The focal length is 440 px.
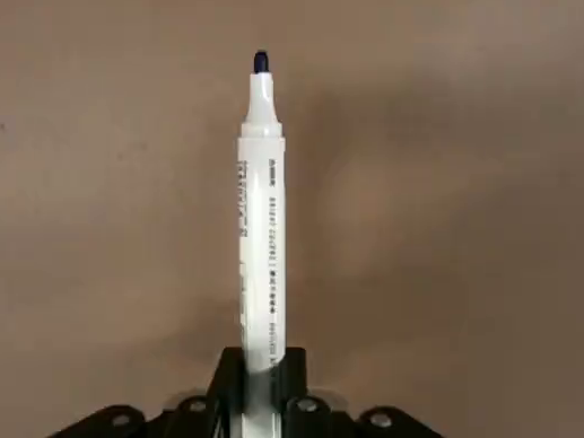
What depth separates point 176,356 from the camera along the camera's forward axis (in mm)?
194

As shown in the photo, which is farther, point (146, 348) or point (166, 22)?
point (146, 348)

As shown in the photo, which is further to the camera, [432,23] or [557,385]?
[557,385]

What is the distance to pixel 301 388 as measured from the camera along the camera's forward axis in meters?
0.12

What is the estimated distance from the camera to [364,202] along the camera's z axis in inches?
7.31

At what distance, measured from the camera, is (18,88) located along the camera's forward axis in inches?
6.81

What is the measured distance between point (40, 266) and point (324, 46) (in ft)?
0.49

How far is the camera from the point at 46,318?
189 mm

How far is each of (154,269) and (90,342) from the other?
0.04m

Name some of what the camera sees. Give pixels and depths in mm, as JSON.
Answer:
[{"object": "marker", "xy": [262, 245], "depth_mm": 131}]

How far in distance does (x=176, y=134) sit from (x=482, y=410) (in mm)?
187

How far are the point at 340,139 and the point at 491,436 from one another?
159 mm

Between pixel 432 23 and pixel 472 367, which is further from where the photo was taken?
pixel 472 367

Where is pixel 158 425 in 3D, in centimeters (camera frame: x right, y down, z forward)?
(-3.3, 5.1, 10.6)

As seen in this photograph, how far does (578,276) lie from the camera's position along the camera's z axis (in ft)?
0.64

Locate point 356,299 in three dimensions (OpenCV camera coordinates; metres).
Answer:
(0.028, 0.036, 0.193)

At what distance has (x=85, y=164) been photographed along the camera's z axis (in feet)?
0.59

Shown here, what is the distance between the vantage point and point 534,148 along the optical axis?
0.606ft
